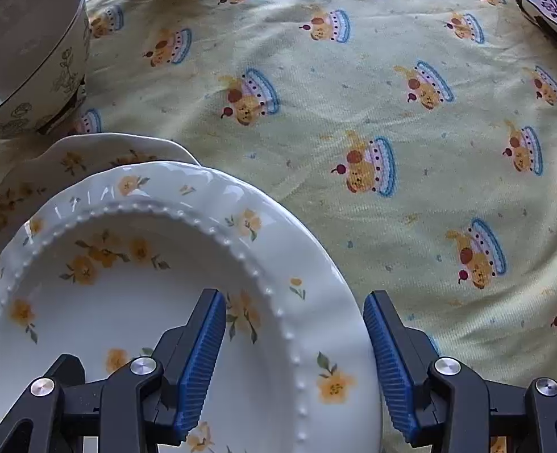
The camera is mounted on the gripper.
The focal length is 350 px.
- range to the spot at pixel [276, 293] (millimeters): 116
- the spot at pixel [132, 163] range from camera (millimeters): 166
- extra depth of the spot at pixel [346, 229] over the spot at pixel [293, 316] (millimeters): 71
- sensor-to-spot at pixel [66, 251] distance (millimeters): 148
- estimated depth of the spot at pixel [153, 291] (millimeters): 148
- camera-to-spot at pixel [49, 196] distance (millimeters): 174
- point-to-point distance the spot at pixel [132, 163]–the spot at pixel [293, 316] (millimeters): 114
